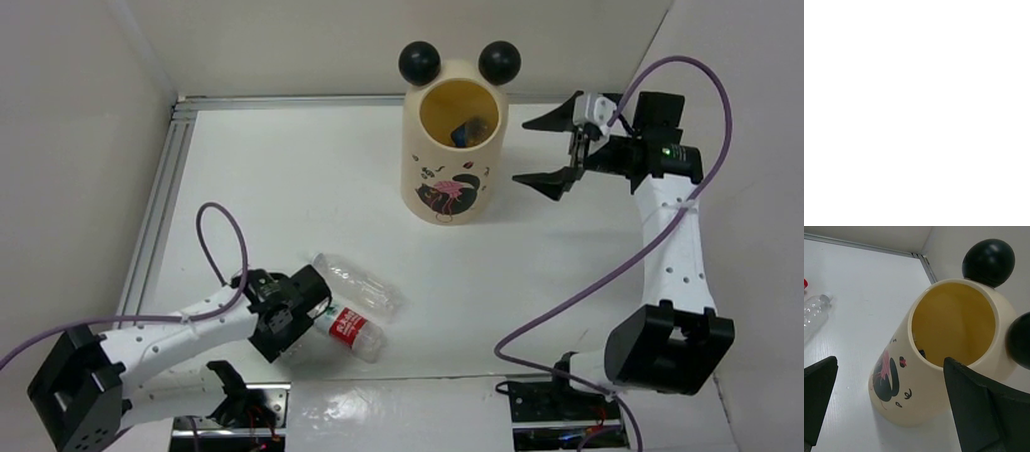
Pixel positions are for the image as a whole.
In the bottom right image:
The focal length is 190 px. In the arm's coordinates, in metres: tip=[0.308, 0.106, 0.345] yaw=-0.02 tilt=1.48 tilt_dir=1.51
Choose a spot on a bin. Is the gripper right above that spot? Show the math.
Bin: at (930, 382)
Going straight down, the gripper lands at: (839, 426)
Gap right in the image ~ 0.098 m
Gap up in the image ~ 0.032 m
Image right, in the arm's axes = (cos(yaw), sin(yaw)) = (cos(-0.02), sin(-0.02)) = (1.000, -0.020)
Image up, in the arm's axes = (-sin(yaw), cos(yaw)) = (0.020, 1.000)
Move = gap right * image right + gap up * image up = 0.098 * (1.000, -0.020) + 0.032 * (0.020, 1.000) = (0.099, 0.030) m
Target = tip + move = (0.308, 0.106) + (0.099, 0.030) = (0.407, 0.136) m
Distance to move = sqrt(0.099**2 + 0.030**2) = 0.103 m
Lined up (within 0.02 m)? 0.103 >= 0.02, so no
